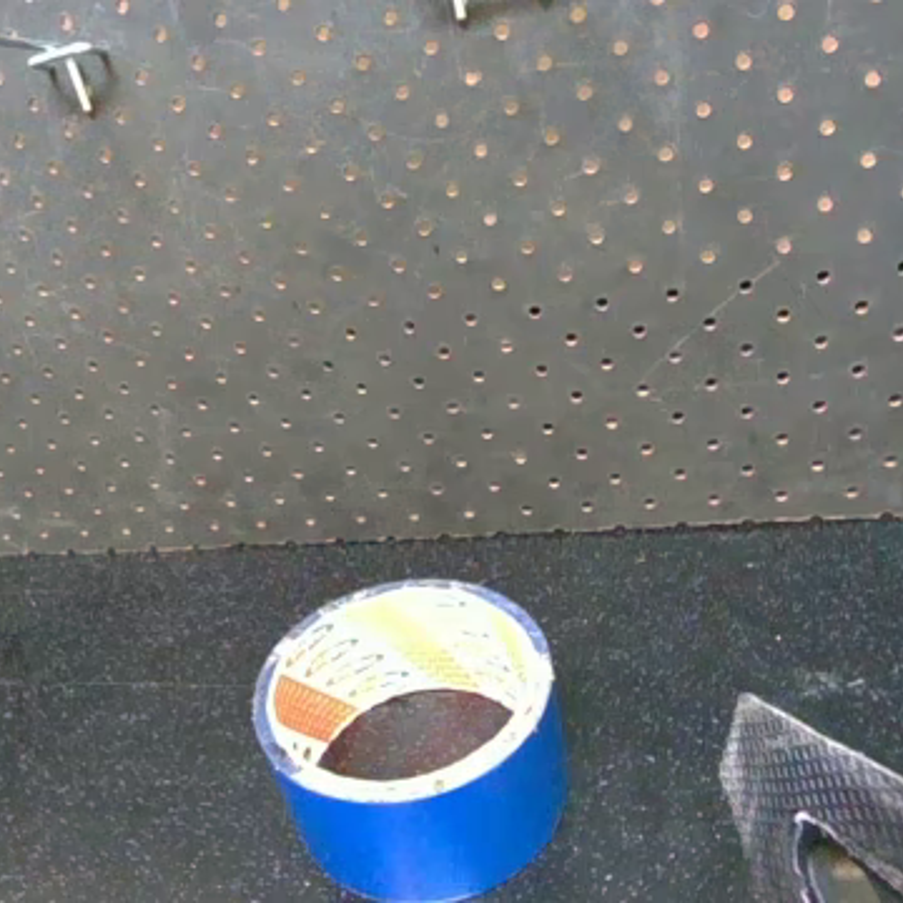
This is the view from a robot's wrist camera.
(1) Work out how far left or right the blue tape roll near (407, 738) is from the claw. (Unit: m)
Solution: Right: 0.020 meters
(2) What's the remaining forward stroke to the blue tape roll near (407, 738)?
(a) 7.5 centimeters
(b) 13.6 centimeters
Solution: b
